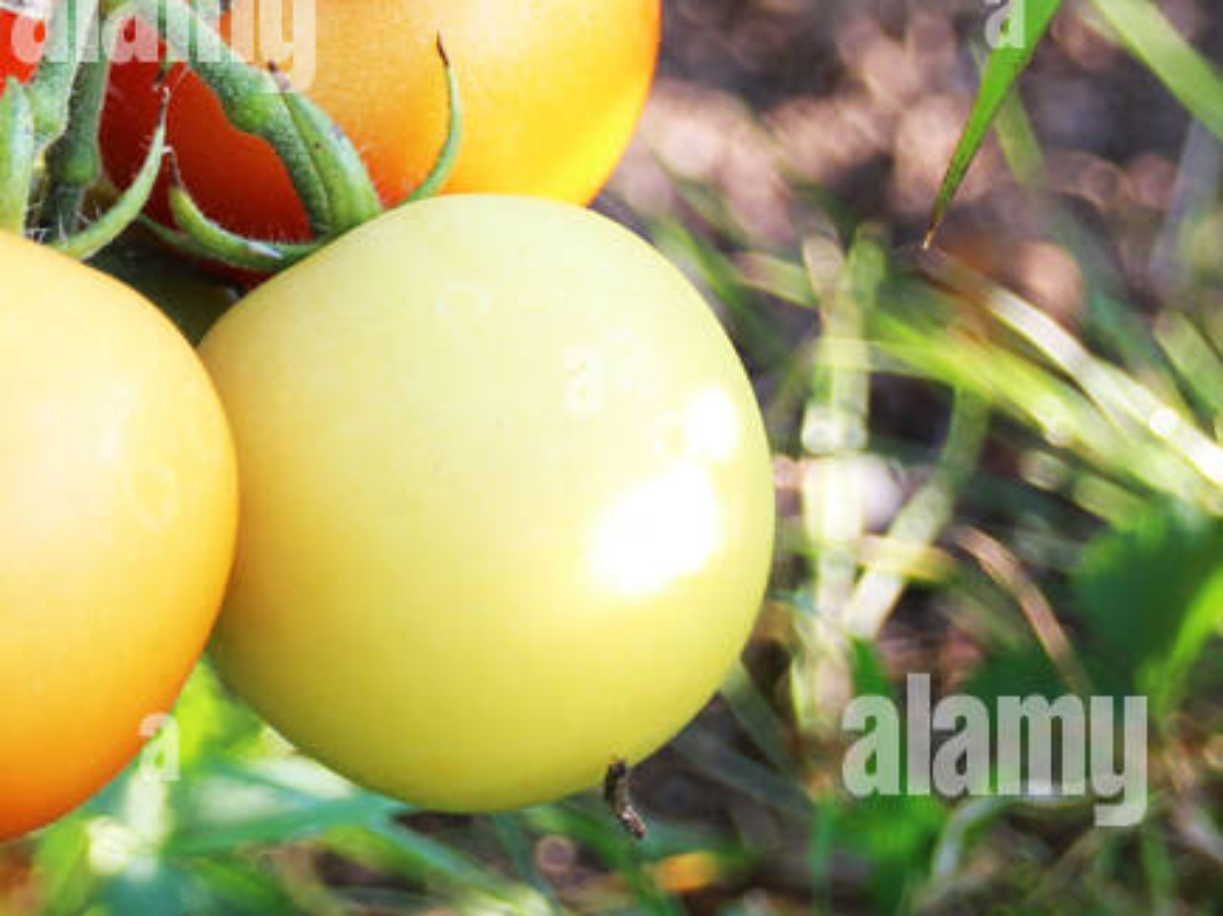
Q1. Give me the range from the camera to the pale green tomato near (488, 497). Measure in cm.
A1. roughly 42.8 centimeters

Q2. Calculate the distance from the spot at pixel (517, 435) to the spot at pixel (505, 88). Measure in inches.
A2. roughly 1.8 inches

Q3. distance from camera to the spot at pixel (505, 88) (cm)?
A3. roughly 46.0 centimeters

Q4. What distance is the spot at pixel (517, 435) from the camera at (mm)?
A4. roughly 428 millimeters

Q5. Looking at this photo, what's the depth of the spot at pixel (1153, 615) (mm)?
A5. roughly 659 millimeters

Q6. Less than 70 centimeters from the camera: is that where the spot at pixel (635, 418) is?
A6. yes

